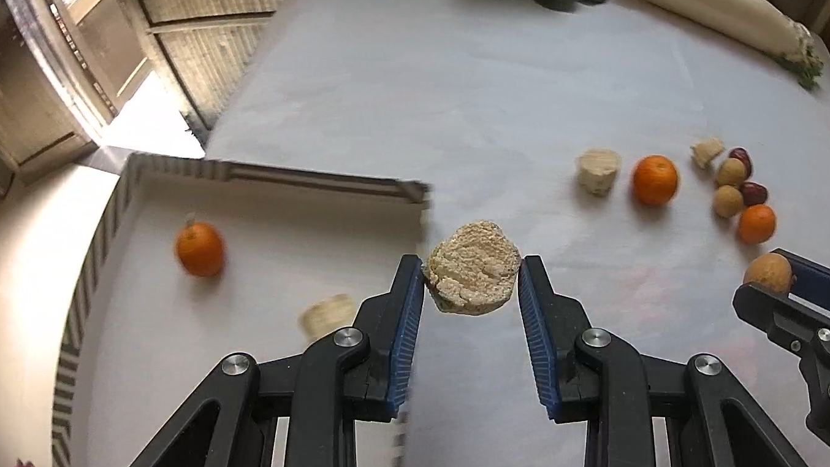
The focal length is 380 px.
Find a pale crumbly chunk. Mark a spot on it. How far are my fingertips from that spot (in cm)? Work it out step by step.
Where the fingertips would meet: at (468, 276), depth ≈ 13.1 cm
Pale crumbly chunk: at (472, 271), depth ≈ 11.3 cm
Ahead = object depth − fingertip depth = 11.3 − 13.1 = -1.8 cm
Right of the fingertips ≈ 0.1 cm
Down from the fingertips ≈ -0.6 cm
Total distance = √(ahead² + right² + down²) = √((-1.8)² + 0.1² + (-0.6)²) = 1.9 cm
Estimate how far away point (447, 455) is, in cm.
14.9
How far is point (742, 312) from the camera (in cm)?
12.3
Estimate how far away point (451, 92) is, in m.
0.279
